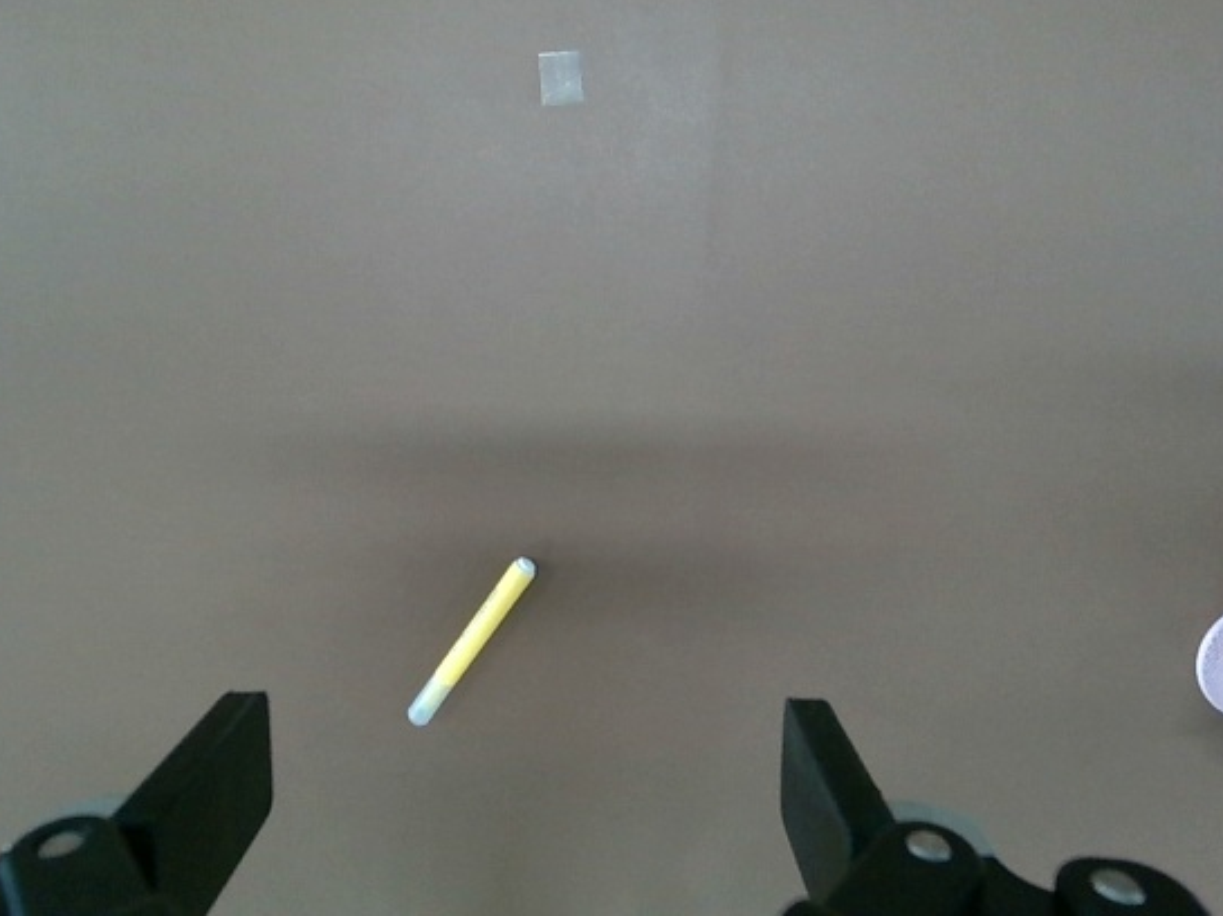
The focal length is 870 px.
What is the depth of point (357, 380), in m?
0.541
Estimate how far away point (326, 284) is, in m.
0.532
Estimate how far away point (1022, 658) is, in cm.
55.4
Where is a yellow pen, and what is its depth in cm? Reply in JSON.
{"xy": [519, 573], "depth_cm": 54.6}
